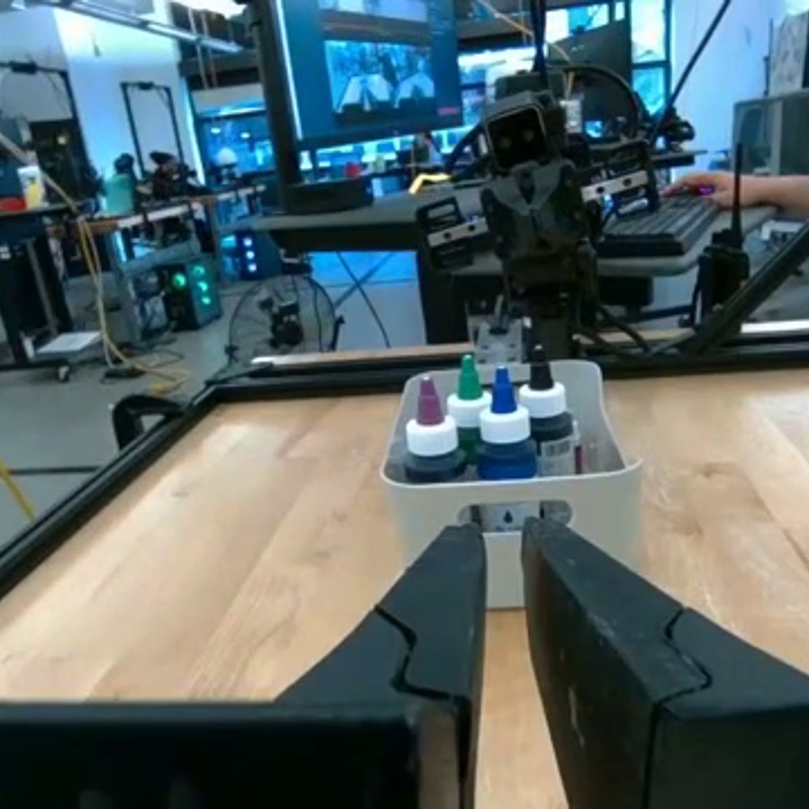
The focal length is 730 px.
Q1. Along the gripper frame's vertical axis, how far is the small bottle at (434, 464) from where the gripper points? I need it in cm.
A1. down: 10.4 cm

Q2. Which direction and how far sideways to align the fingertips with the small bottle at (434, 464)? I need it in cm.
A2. left: 0.7 cm

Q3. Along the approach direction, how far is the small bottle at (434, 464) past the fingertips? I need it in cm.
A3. roughly 26.1 cm

